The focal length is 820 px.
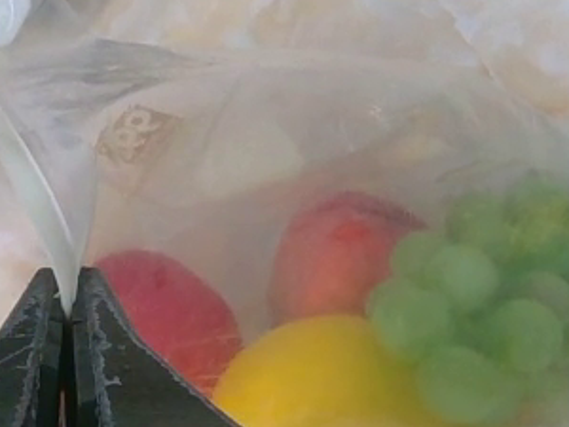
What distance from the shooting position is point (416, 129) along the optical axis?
353mm

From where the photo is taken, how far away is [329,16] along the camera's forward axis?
370mm

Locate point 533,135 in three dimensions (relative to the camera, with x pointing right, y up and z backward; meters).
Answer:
(0.093, 0.030, -0.343)

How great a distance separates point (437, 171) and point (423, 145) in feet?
0.04

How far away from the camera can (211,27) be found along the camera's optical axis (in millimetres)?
382

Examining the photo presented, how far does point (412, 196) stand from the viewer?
1.137 ft

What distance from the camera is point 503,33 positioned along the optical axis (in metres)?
0.35

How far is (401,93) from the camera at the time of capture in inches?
14.05

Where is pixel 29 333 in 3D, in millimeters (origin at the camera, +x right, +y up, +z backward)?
(-33, -16, -103)

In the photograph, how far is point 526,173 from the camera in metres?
0.34

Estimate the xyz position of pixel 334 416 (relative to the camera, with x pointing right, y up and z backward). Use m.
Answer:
(0.012, -0.054, -0.231)

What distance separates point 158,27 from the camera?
0.39 m

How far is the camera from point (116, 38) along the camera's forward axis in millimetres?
392
